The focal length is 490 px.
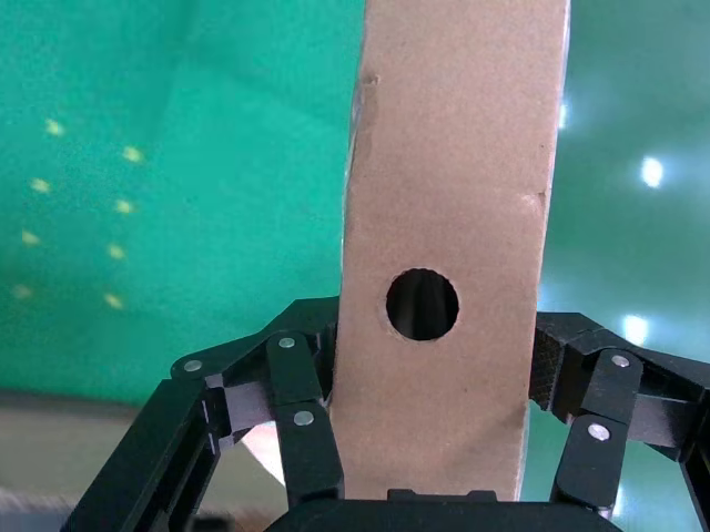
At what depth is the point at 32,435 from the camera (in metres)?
0.438

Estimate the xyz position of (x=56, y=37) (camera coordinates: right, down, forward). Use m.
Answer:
(-0.302, -0.233, 0.512)

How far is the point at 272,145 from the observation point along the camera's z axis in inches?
23.82

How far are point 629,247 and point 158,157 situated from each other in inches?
31.69

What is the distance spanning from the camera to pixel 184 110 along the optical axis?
563 millimetres

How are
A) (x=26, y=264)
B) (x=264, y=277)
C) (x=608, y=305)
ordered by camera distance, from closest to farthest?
(x=26, y=264), (x=264, y=277), (x=608, y=305)

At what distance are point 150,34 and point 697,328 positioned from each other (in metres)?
1.079

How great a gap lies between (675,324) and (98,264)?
992 millimetres

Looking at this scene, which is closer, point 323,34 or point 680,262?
point 323,34

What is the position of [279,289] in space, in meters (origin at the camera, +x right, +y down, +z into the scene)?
(-0.093, 0.030, 0.607)

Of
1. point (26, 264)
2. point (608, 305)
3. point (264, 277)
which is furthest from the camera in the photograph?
point (608, 305)

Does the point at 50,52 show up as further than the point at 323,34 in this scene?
No

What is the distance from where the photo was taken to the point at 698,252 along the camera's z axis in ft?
3.106

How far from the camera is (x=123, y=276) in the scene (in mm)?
535

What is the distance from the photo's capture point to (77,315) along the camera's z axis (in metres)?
0.516

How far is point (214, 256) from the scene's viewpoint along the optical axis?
57.6 cm

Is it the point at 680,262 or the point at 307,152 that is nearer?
the point at 307,152

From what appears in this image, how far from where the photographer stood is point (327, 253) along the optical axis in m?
0.636

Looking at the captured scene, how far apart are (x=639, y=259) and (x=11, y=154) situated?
96.2cm

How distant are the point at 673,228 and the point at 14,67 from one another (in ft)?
3.501

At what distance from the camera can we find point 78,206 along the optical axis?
51.8cm

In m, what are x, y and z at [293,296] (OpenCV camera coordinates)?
(-0.076, 0.038, 0.615)

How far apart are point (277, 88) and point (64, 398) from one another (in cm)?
41.9
